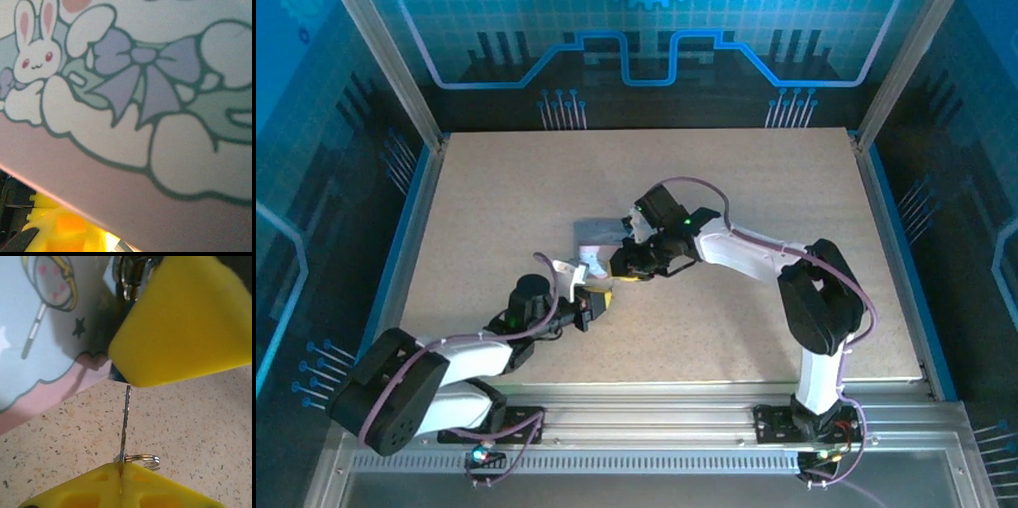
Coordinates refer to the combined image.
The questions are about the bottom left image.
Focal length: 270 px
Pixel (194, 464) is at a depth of 9.0 in.
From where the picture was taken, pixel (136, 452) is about 7.9 in away.
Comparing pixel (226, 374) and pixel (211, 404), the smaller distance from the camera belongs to pixel (211, 404).
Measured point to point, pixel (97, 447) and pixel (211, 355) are 5.4 in apart.
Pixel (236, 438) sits 11.3 in from the camera.
